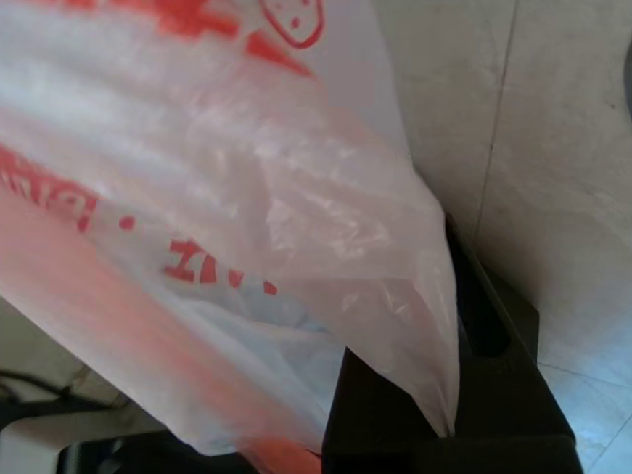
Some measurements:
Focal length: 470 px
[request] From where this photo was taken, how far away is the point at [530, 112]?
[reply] approximately 46.6 centimeters
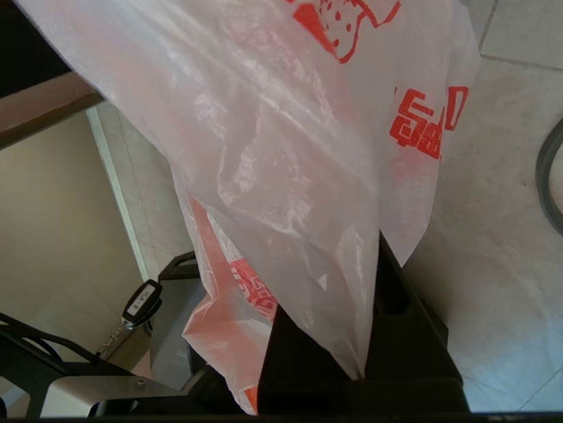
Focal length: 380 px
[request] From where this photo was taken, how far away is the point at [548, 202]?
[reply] approximately 46.8 centimeters
